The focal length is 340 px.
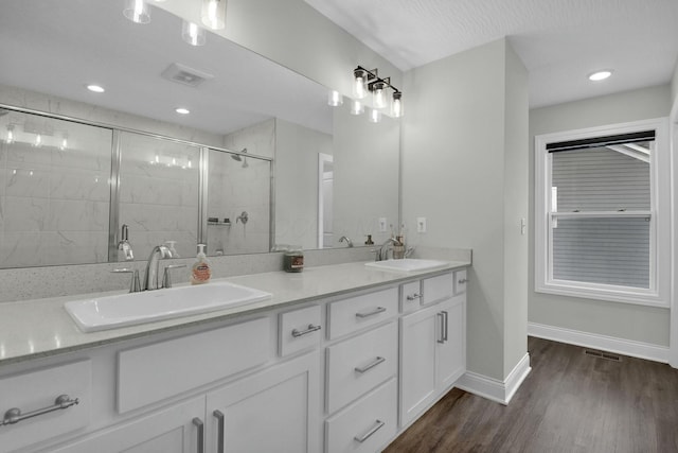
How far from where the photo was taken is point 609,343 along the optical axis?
10.4 feet

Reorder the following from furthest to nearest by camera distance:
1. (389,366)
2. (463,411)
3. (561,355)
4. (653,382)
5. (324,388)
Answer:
(561,355) > (653,382) > (463,411) > (389,366) > (324,388)

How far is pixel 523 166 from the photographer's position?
8.64 feet

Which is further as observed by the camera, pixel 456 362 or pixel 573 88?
pixel 573 88

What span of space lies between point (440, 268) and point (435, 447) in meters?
0.92

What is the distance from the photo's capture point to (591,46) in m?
2.40

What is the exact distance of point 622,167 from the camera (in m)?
3.22

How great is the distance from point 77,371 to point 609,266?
409cm

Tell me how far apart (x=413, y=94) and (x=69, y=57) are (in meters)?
2.21

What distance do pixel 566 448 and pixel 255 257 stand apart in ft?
6.13

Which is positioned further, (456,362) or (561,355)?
(561,355)

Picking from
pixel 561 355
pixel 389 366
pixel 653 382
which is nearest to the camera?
pixel 389 366

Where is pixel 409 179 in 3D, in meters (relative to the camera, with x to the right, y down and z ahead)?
(0.56, -0.37, 2.72)

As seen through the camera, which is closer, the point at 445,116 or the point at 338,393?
the point at 338,393

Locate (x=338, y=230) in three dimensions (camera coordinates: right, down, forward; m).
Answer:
(0.00, 0.03, 2.29)

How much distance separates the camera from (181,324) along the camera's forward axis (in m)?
0.88

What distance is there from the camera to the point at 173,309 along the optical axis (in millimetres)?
1255

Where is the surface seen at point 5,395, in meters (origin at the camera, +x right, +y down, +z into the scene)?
(-0.65, 0.33, 0.67)

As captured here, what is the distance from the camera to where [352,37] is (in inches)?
90.4

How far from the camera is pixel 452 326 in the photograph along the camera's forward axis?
2189 mm

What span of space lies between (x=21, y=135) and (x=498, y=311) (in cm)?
254

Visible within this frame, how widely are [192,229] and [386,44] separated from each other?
1.85 m

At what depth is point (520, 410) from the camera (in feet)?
6.93
